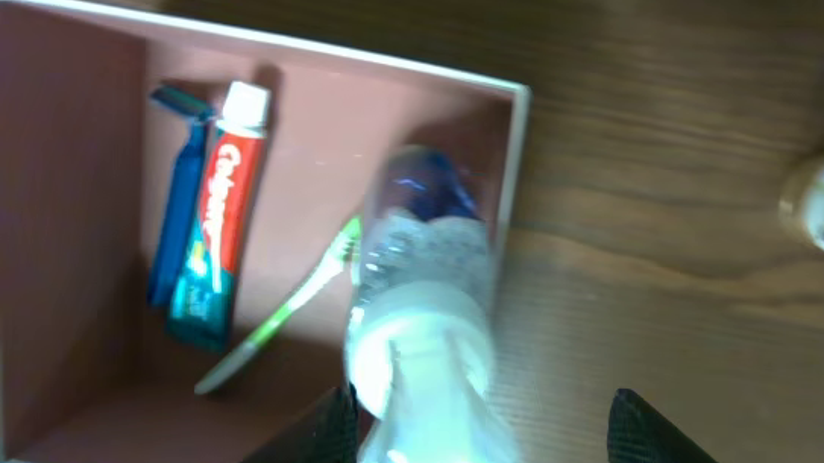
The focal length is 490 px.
For someone facing the lens head-on, which arm, left or right, would have to reach across their body to touch the frosted cap at (248, 97)?
Answer:
Left
To back away from the frosted cap at (248, 97), should the gripper move toward the left or right side of the image?
Answer:
Right
From the camera's view, to sweep the toothpaste tube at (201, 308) away from the gripper, do you sweep to the left?
Answer:
Yes
Turned upside down, would this picture show the toothpaste tube on the gripper's right?
Answer:
Yes
